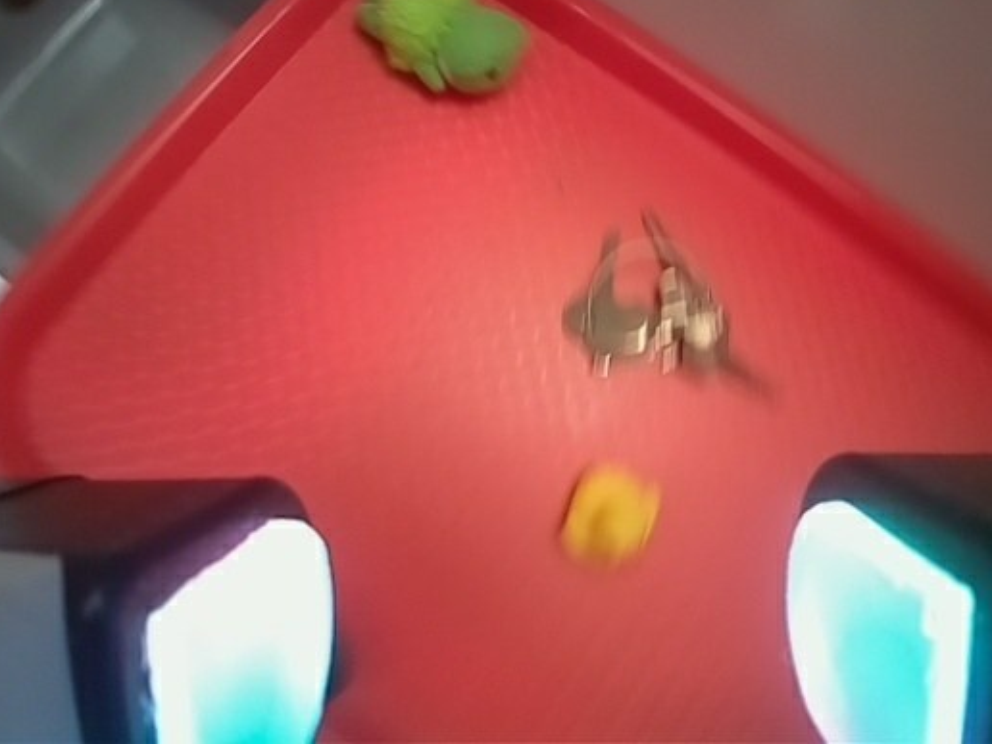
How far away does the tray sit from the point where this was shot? 25.7cm
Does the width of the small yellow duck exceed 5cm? no
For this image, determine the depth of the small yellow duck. 23.7cm
